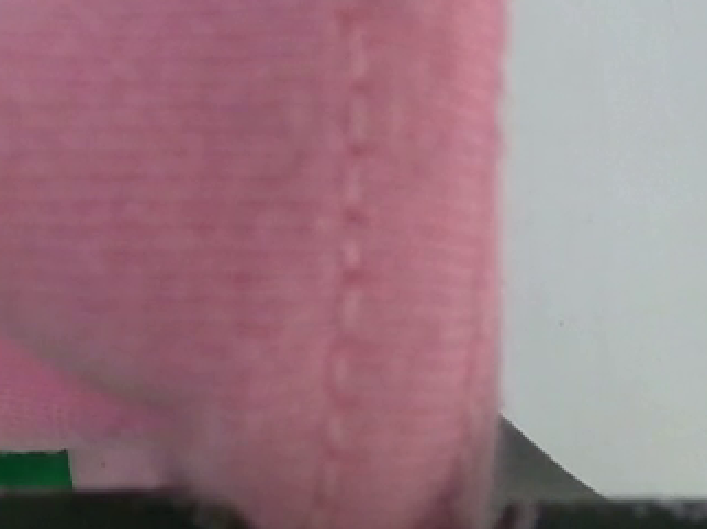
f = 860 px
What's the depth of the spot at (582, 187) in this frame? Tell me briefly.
Relative to the camera, the spot at (582, 187) sits at a depth of 44.7 centimeters.
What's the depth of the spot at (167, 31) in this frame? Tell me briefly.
Relative to the camera, the spot at (167, 31) sits at a depth of 6.4 centimeters.
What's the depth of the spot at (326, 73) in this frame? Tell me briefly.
Relative to the camera, the spot at (326, 73) sits at a depth of 6.0 centimeters.
